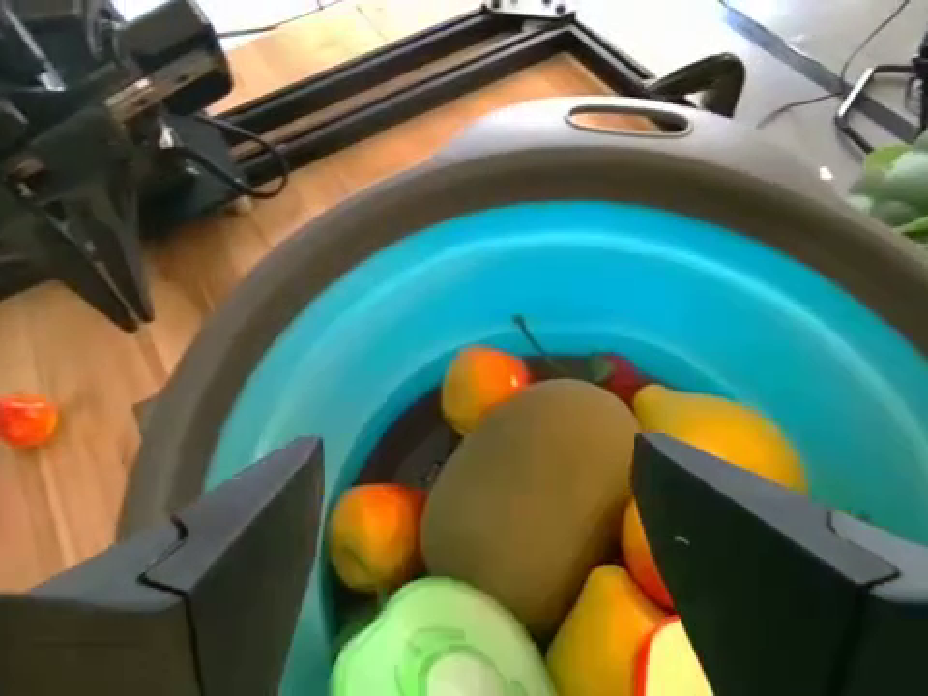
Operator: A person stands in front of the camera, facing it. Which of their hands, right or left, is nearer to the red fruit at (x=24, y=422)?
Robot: Right.
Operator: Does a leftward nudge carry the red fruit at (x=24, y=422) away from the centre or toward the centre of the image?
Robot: Away from the centre.
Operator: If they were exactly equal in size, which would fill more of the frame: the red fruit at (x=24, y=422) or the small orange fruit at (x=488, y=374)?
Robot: The small orange fruit.
